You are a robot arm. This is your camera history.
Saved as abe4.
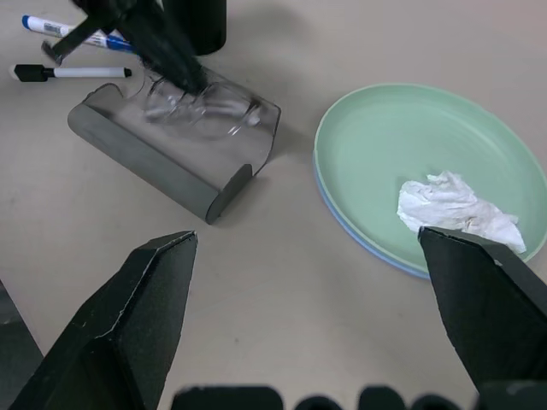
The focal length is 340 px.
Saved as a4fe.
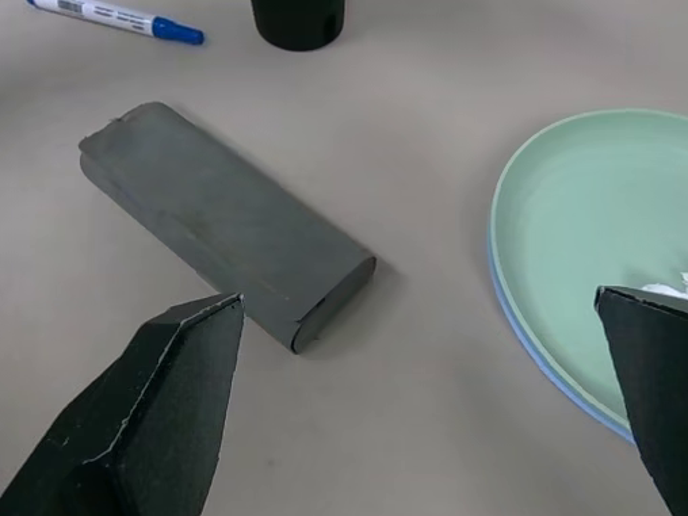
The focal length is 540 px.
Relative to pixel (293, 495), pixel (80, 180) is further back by 3 cm.
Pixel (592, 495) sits 8 cm from the camera.
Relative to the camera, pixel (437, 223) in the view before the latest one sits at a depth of 9 cm.
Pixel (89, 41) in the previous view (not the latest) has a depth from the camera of 13 cm.
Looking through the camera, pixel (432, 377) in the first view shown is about 8 cm away.
